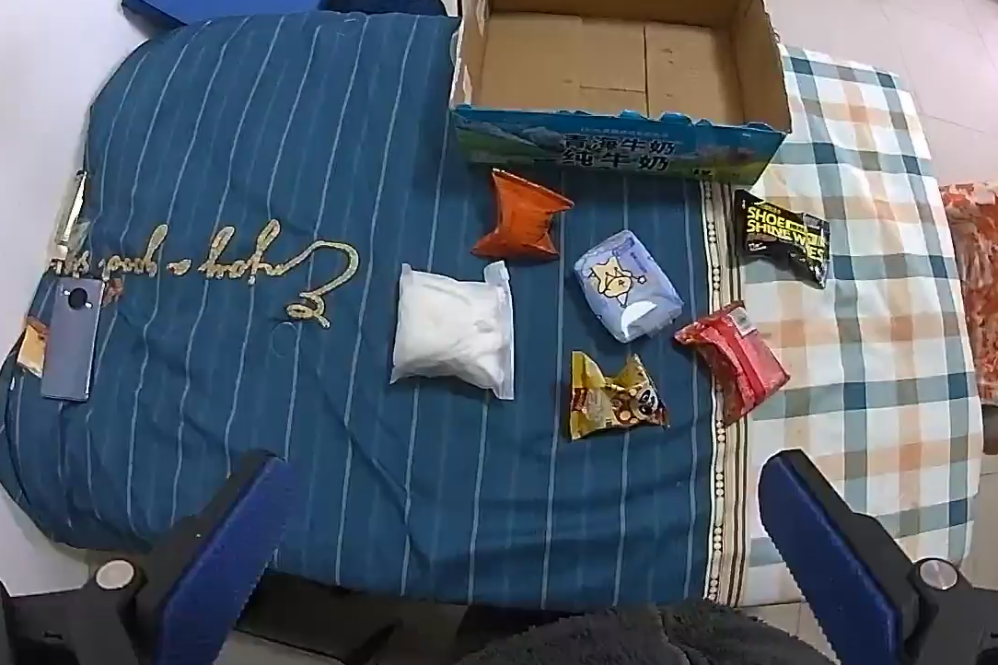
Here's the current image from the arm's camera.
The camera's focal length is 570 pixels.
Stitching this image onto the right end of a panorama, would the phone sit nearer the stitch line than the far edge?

yes

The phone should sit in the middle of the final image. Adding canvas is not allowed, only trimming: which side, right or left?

right

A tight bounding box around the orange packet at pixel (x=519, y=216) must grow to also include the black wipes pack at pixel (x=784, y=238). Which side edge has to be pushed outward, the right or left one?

right

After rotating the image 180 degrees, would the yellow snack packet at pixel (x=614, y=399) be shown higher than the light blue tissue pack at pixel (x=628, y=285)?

yes

